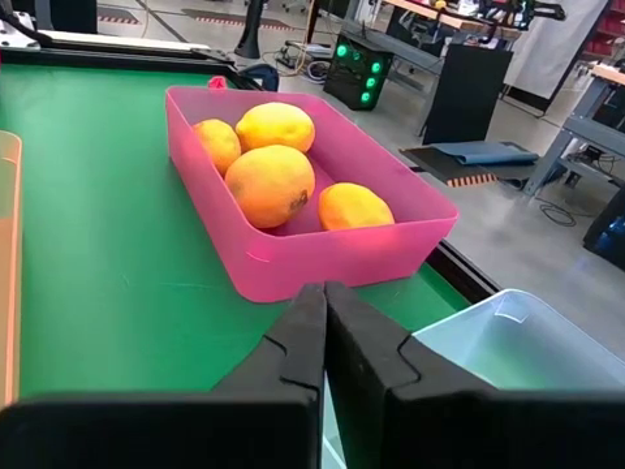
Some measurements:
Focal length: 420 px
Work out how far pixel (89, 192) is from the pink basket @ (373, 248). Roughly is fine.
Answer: roughly 25 cm
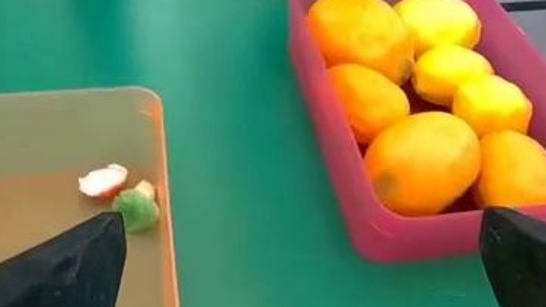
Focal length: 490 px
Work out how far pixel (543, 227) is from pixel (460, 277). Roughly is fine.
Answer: roughly 26 cm
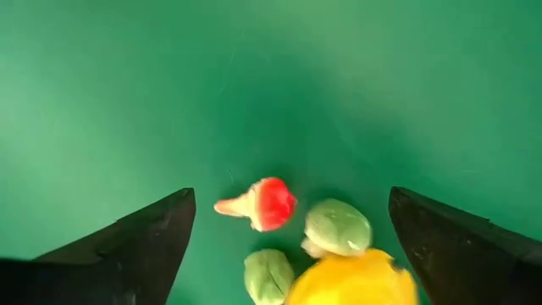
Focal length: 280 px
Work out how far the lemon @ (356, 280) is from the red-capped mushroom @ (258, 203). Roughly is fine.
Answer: roughly 5 cm
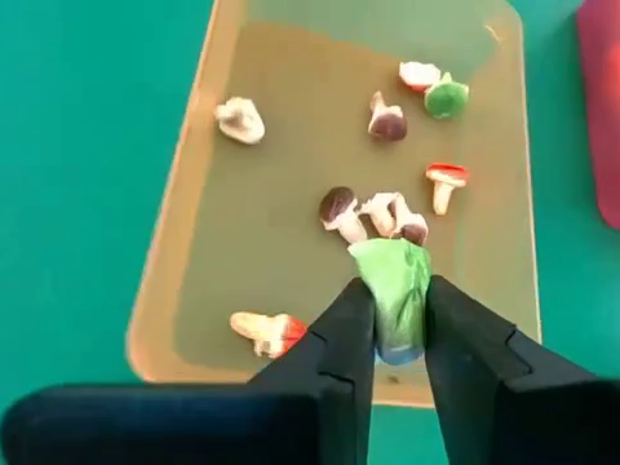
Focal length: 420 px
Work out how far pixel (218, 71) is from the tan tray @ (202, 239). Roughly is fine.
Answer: roughly 10 cm
